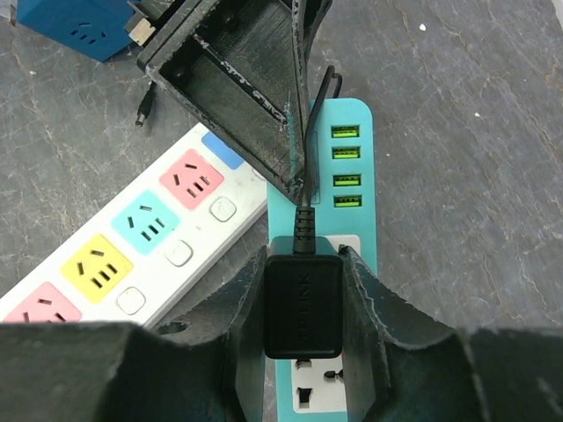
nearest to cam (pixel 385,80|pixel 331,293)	pixel 331,293
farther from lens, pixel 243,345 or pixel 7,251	pixel 7,251
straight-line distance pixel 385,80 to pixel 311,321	273 mm
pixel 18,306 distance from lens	246 mm
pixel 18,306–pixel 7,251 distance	57 mm
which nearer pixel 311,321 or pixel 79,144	pixel 311,321
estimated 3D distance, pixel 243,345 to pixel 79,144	279 mm
